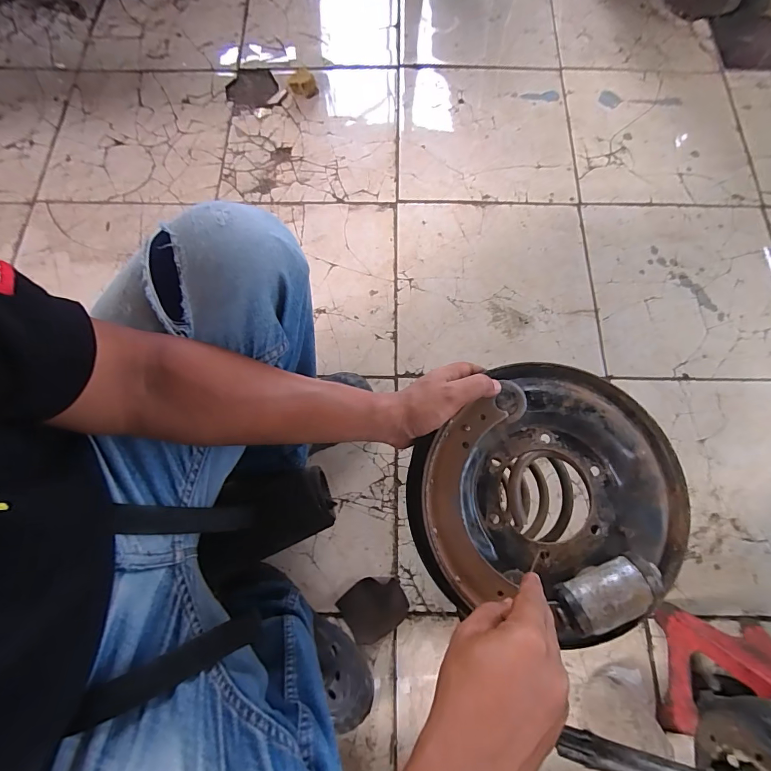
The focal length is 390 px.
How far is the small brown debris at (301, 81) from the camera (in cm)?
95.6
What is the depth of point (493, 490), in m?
0.352
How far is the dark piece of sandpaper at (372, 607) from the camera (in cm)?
64.3
